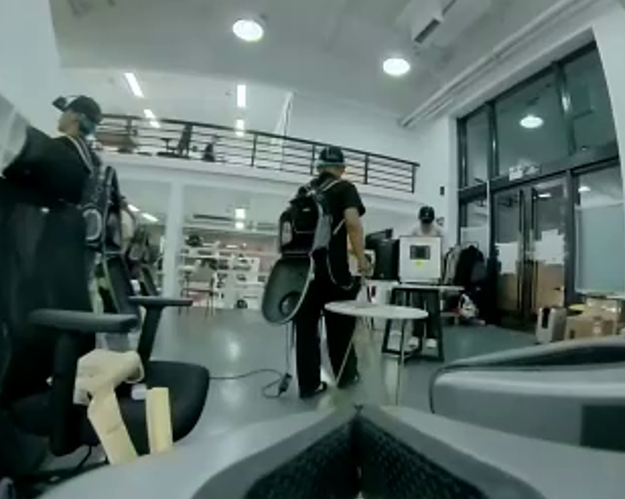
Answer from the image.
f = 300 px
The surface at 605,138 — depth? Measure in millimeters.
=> It's 2873 mm away.
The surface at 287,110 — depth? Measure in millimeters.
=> It's 5856 mm away.
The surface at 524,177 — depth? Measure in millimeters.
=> It's 4109 mm away.
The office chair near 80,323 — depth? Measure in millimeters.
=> It's 527 mm away.
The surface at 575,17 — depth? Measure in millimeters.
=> It's 2738 mm away.
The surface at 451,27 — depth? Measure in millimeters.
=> It's 4038 mm away.
